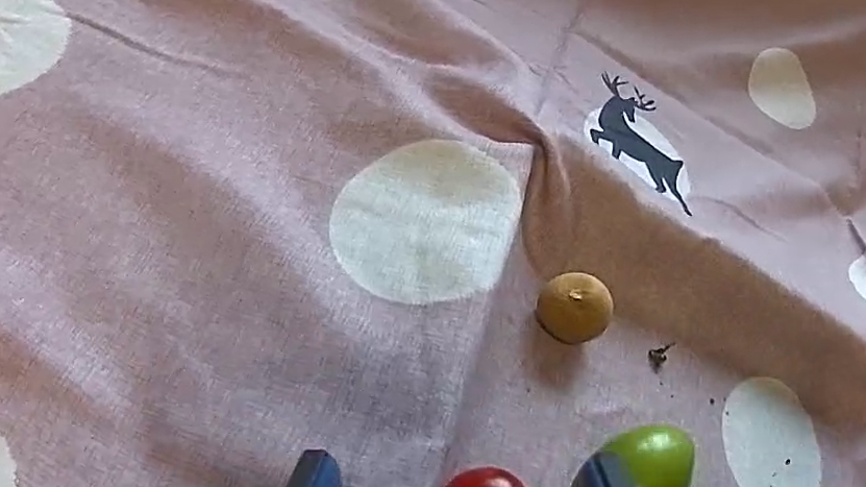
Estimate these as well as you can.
Query: Determine the physical width of the tan round fruit located at column 576, row 306. I need it in cm. A rough figure will do. Tell me briefly.
Result: Close to 3 centimeters.
Query: need distance the tan round fruit located at column 576, row 306 to the green fruit located at column 658, row 456
I need it in cm. A rough figure will do. Tell me briefly.
Result: approx 6 centimeters
Query: Can you tell me which is farther away, the green fruit located at column 658, row 456 or the tan round fruit located at column 576, row 306? Tell me briefly.
Result: The tan round fruit.
